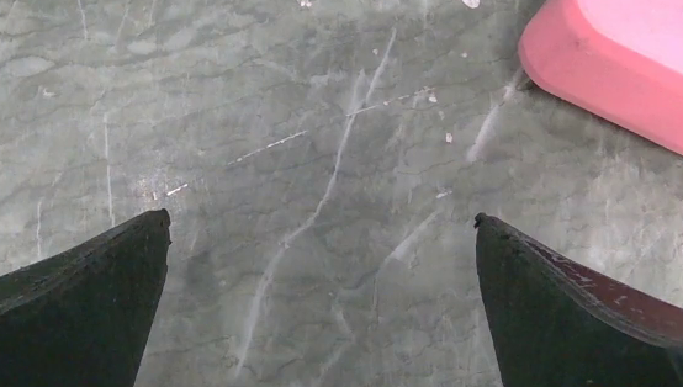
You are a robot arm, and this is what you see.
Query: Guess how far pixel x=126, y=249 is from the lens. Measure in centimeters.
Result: 12.1
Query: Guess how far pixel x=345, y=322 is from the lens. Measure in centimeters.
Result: 16.9
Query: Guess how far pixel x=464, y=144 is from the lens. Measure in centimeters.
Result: 18.8
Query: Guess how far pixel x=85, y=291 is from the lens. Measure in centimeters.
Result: 10.2
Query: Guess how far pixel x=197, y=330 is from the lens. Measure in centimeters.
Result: 16.6
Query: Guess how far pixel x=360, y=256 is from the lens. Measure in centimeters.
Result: 17.5
